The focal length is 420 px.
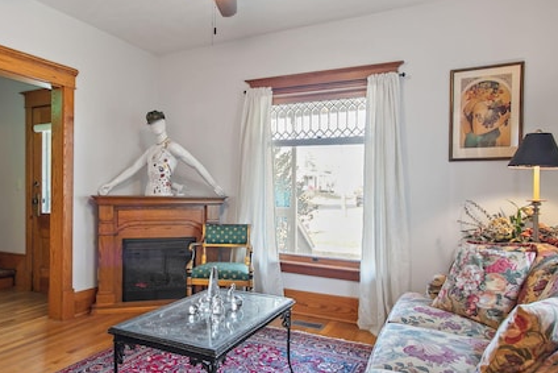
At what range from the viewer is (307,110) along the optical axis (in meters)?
4.26

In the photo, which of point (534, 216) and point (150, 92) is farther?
point (150, 92)

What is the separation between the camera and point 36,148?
470 centimetres

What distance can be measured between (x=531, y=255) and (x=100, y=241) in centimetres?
343

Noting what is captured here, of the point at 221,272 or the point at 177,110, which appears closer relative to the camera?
the point at 221,272

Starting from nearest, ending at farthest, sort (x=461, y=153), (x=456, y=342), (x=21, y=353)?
(x=456, y=342) → (x=21, y=353) → (x=461, y=153)

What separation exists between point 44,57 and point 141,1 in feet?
3.26

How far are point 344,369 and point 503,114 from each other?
2.31m

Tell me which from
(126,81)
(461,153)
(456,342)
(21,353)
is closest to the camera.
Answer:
(456,342)

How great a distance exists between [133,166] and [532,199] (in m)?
3.43

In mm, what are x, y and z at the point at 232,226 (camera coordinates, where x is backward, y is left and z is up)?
(-4157, 483, -395)

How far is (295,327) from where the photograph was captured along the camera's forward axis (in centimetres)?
372

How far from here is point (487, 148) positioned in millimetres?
3564

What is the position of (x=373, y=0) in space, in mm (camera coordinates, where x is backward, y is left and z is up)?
(-3627, -771, 1565)

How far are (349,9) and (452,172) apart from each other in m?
1.66

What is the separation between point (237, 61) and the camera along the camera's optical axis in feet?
14.6

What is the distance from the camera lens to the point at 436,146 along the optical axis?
373 centimetres

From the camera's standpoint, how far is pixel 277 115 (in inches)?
172

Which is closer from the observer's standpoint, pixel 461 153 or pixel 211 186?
pixel 461 153

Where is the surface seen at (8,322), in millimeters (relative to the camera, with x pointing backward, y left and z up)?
(-3504, 2459, -1235)

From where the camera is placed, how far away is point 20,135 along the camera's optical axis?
490 cm

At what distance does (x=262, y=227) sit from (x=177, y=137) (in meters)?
1.52

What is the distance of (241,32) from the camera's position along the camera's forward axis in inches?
166
